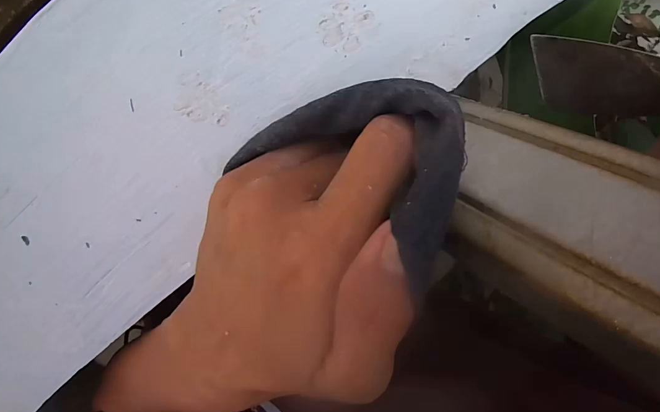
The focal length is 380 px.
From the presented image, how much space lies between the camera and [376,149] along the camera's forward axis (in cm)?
11.0

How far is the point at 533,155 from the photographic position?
0.477ft

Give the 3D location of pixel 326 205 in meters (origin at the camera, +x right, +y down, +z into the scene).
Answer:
(-0.001, 0.000, 0.110)

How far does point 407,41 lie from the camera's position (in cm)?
18.5

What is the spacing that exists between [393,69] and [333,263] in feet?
0.413

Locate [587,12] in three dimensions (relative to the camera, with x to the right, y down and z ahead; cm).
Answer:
(20.8, -15.7, 23.1)

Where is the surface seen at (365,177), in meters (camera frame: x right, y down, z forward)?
(0.010, -0.008, 0.109)

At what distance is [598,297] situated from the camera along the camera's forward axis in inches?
3.60

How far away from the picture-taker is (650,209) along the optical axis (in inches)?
3.78

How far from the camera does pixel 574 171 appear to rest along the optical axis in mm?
127

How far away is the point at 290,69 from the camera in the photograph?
17.3cm

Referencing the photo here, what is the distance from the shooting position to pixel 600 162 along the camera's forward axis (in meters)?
0.122

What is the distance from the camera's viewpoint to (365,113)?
11.8cm
